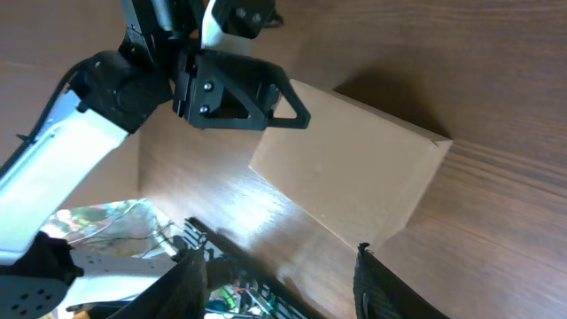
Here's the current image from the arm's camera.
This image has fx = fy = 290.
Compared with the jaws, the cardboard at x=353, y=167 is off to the right.
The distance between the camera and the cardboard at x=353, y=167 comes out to 317 mm.
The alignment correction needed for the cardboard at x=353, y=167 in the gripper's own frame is 78 mm right and 69 mm down.
